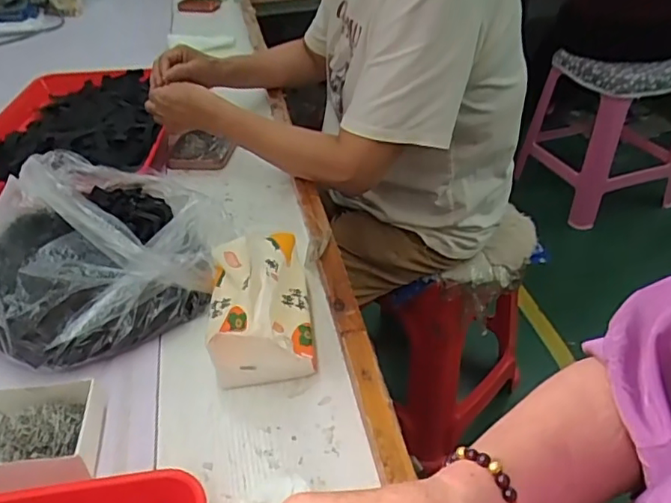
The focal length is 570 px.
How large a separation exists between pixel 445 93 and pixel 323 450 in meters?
0.43

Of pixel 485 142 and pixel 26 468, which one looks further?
pixel 485 142

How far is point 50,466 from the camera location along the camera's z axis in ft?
1.41

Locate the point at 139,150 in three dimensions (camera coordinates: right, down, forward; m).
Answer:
(-0.297, -0.154, 0.851)

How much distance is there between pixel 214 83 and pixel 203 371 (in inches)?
21.00

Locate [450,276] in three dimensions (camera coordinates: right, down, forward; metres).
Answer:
(0.182, 0.040, 0.928)

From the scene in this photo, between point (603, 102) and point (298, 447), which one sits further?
point (603, 102)

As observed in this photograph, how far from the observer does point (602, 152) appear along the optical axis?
5.195ft

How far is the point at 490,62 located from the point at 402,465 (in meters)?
0.49

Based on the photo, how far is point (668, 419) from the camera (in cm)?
32.3

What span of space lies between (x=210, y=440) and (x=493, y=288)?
1.962 feet

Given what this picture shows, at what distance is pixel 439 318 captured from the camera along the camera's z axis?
0.97m

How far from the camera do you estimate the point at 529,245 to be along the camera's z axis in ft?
3.26

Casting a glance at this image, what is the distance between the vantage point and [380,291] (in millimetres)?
913

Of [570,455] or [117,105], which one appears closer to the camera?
[570,455]

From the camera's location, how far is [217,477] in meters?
0.46

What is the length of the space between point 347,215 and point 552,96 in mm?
1054

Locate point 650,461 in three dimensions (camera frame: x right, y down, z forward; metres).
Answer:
(0.171, 0.115, 0.326)

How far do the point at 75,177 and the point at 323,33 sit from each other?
1.580 ft

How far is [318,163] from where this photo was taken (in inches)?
27.14

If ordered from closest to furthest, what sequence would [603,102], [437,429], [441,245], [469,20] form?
[469,20] < [441,245] < [437,429] < [603,102]

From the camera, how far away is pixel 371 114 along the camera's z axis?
681 millimetres

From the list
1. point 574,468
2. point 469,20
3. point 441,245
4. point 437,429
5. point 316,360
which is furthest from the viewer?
point 437,429
